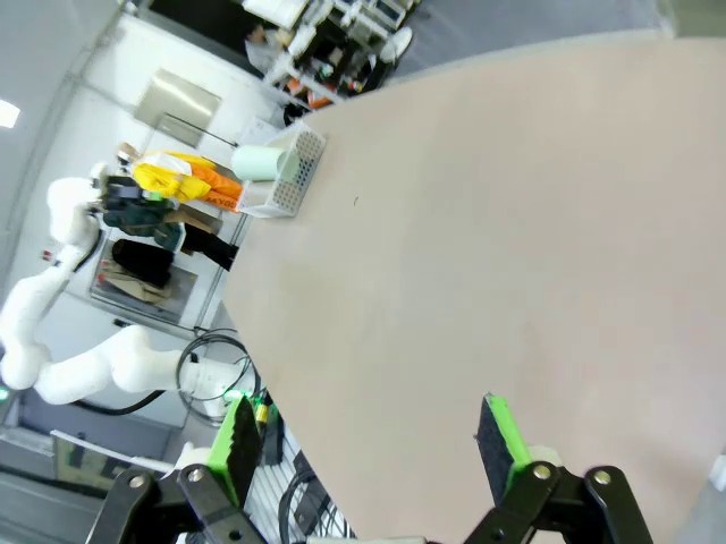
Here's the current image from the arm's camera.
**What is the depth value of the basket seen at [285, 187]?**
830mm, roughly.

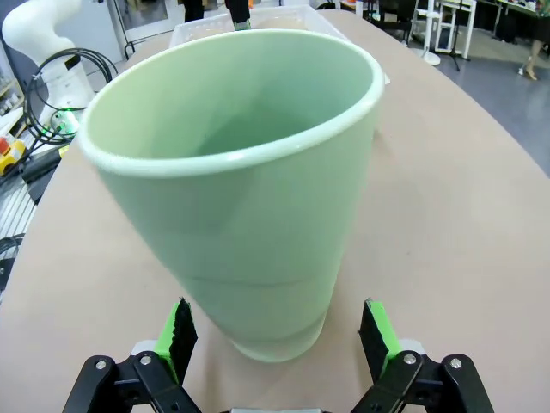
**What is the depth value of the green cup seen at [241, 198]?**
62mm, roughly.

